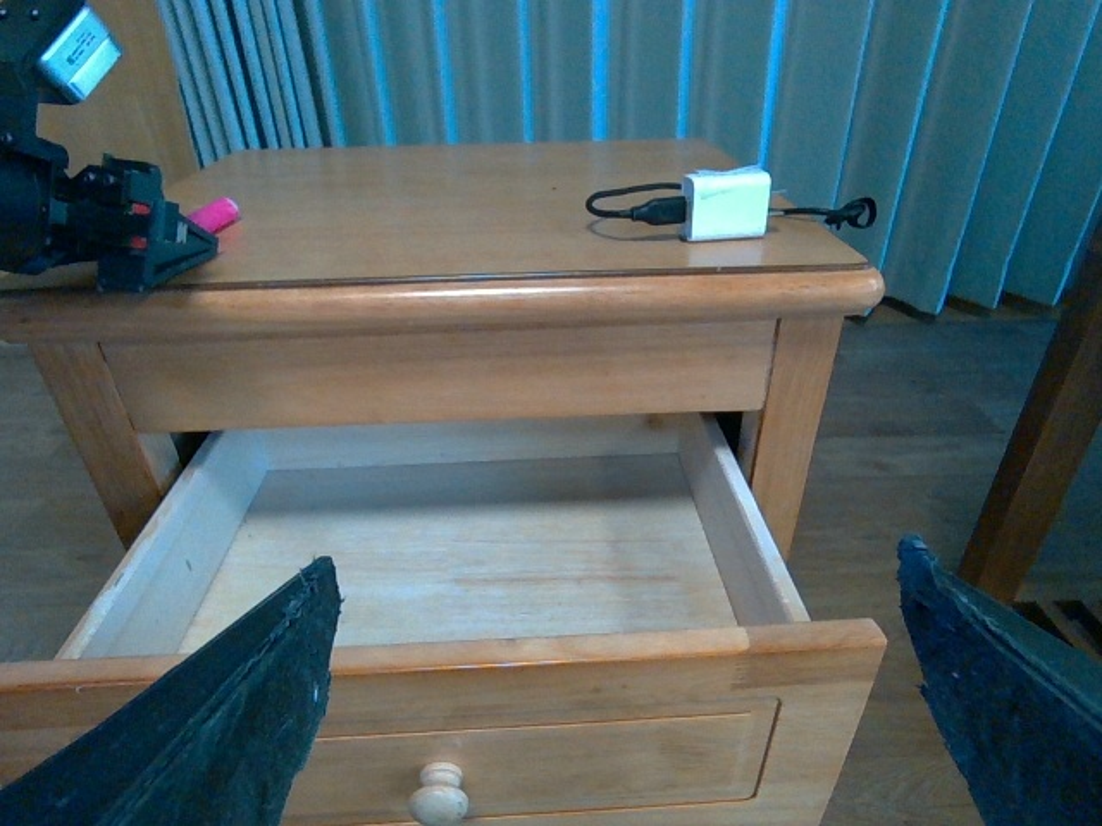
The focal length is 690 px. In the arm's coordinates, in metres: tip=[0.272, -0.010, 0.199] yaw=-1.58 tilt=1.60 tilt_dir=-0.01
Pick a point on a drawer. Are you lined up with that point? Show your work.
Drawer: at (467, 570)
Where the gripper would land if lowered straight down: (603, 820)
Offset right in the image ≈ -0.073 m
Offset up in the image ≈ 0.277 m
Image right, in the arm's axes = (cos(yaw), sin(yaw)) = (cos(-1.58), sin(-1.58)) = (-0.009, -1.000)
Image up, in the arm's axes = (-sin(yaw), cos(yaw)) = (1.000, -0.009)
Move = offset right * image right + offset up * image up = -0.073 * (-0.009, -1.000) + 0.277 * (1.000, -0.009) = (0.278, 0.071) m
Goal = tip + move = (0.272, -0.010) + (0.278, 0.071) = (0.550, 0.061) m
Distance to move = sqrt(0.278^2 + 0.071^2) = 0.287 m
Lined up (within 0.02 m)? 0.287 >= 0.02, so no
